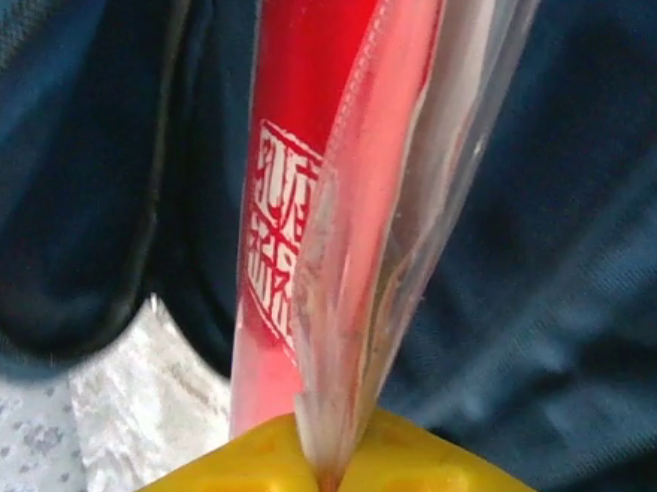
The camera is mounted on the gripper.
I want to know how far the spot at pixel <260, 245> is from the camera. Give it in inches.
4
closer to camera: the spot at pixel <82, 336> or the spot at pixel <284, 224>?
spot at pixel <284, 224>
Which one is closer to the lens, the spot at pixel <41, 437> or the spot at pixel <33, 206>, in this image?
spot at pixel <33, 206>
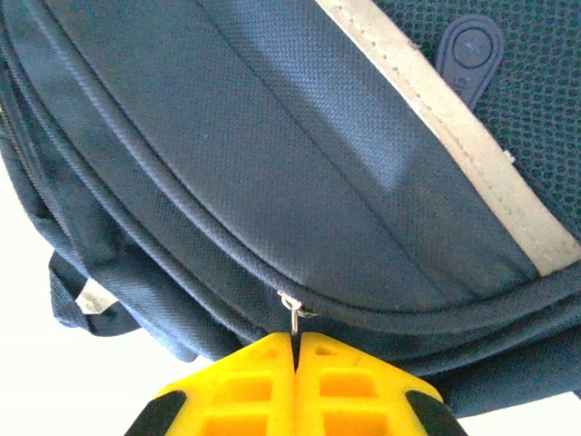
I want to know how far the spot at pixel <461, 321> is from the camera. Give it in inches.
3
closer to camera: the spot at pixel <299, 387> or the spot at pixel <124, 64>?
spot at pixel <299, 387>
